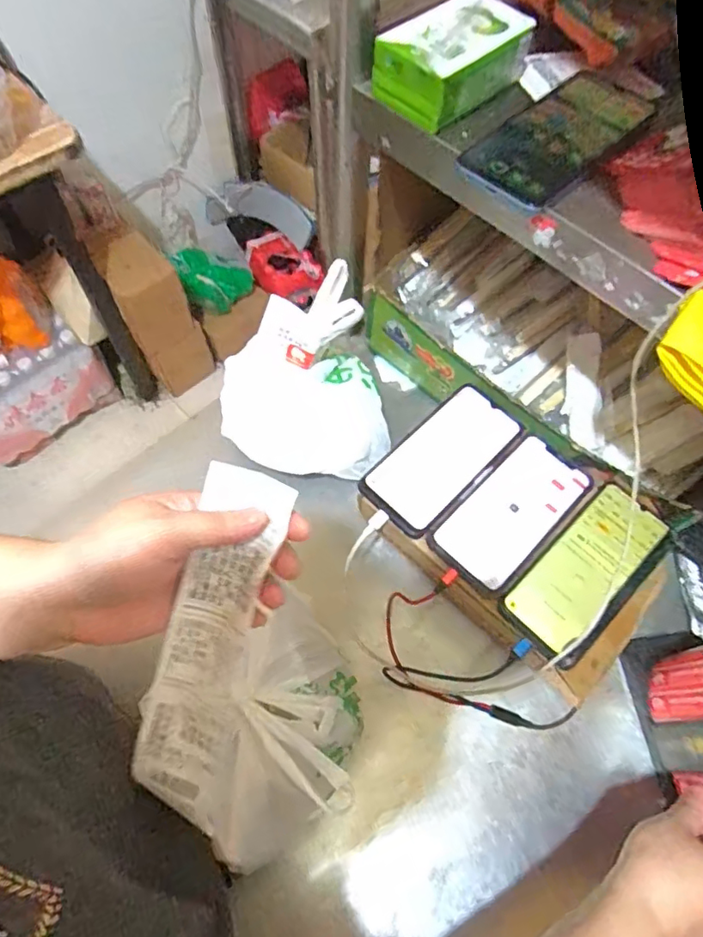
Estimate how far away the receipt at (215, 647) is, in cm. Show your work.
Edges: (253, 471), (165, 804)
Actual size across the line of sight ≈ 20.0 cm
Size in pixels = √((253 - 165)² + (804 - 471)²) = 344 px
Focal length ≈ 550 px
Depth = focal length × actual size / size in pixels = 550 × 20.0 / 344 = 32.0 cm
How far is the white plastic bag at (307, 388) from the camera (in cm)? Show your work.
Edges: (340, 260), (340, 479)
Actual size across the line of sight ≈ 22.4 cm
Size in pixels = 479 - 260 = 219 px
Depth = focal length × actual size / size in pixels = 550 × 22.4 / 219 = 56.3 cm
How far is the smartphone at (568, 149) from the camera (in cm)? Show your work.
Edges: (497, 189), (628, 89)
Actual size across the line of sight ≈ 12.1 cm
Size in pixels = √((628 - 497)² + (189 - 89)²) = 165 px
Depth = focal length × actual size / size in pixels = 550 × 12.1 / 165 = 40.3 cm
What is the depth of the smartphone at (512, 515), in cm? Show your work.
Edges: (556, 457), (459, 573)
Actual size across the line of sight ≈ 13.9 cm
Size in pixels = √((556 - 459)² + (573 - 457)²) = 151 px
Depth = focal length × actual size / size in pixels = 550 × 13.9 / 151 = 50.6 cm
